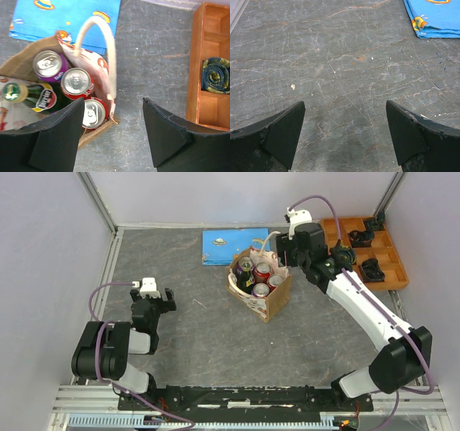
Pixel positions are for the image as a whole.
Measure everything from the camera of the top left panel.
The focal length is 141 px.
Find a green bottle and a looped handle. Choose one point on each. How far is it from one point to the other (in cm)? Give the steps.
Green bottle: pixel (16, 92), depth ≈ 18.6 cm
Looped handle: pixel (109, 46), depth ≈ 15.5 cm
Offset in the image plane ≈ 13.7 cm
Depth offset = 18.6 - 15.5 = 3.1 cm
Total distance = √(offset in the image plane² + depth offset²) = √(13.7² + 3.1²) = 14.0 cm
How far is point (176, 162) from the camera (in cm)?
7.3
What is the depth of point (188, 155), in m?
0.06
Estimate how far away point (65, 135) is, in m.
0.09
